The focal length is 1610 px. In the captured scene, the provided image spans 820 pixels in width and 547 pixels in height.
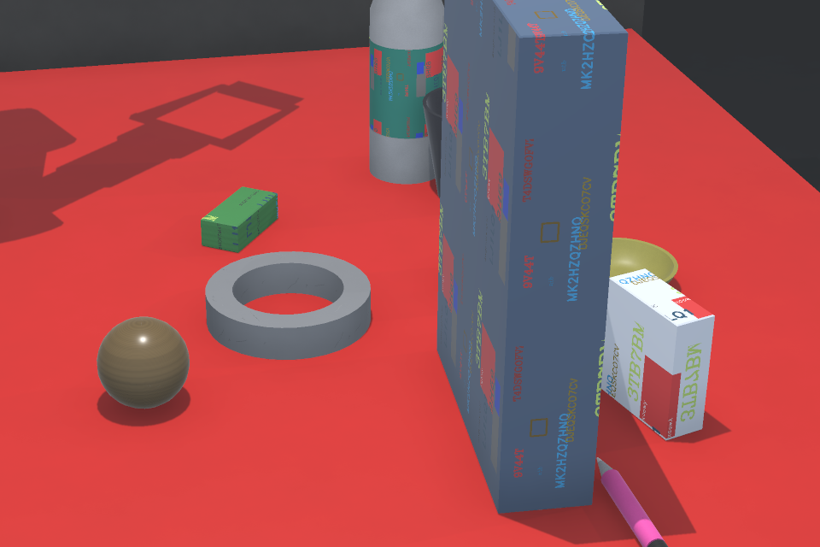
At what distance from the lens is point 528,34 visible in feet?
2.56

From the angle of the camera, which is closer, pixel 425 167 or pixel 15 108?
pixel 425 167

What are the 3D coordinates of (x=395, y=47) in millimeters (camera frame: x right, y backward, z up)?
(-12, -1262, 177)

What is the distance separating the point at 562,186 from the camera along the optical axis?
81.9 centimetres

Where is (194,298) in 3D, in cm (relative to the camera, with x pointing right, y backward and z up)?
(-15.2, -113.2, -1.8)

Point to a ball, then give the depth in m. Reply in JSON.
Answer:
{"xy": [143, 362], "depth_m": 0.968}

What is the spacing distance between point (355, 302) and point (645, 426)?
0.704ft

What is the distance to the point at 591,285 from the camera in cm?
84.9

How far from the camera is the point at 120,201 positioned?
4.190ft

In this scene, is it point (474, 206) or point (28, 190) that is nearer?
point (474, 206)

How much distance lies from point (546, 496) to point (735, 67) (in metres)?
2.97

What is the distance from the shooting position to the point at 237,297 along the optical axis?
1.11m

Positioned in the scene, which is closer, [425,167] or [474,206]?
[474,206]

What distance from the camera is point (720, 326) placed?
3.625 feet

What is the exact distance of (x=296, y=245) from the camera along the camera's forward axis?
47.62 inches

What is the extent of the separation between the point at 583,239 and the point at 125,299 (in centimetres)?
41.5

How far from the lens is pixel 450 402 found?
101.3 cm

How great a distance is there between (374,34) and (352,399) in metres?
0.37
